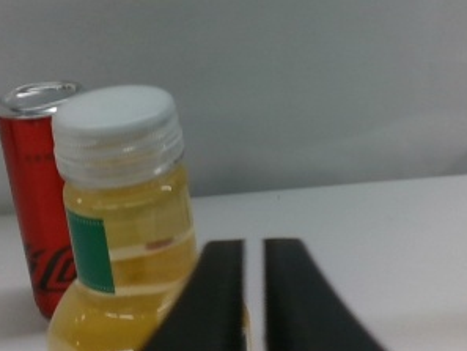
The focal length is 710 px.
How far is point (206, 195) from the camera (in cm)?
63.9
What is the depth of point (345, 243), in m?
0.53
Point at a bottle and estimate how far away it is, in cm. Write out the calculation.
Pixel: (118, 139)
Edge pixels: (72, 233), (194, 236)
Apparent size = √((194 − 72)² + (236 − 233)²) = 122 px
Real size ≈ 3.7 cm
Distance from the camera = focal length × real size / apparent size = 710 × 3.7 / 122 = 21.5 cm
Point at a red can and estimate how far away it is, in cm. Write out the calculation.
Pixel: (29, 106)
Edge pixels: (33, 286), (38, 83)
Apparent size = √((38 − 33)² + (286 − 83)²) = 203 px
Real size ≈ 13.2 cm
Distance from the camera = focal length × real size / apparent size = 710 × 13.2 / 203 = 46.2 cm
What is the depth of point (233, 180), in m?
0.64
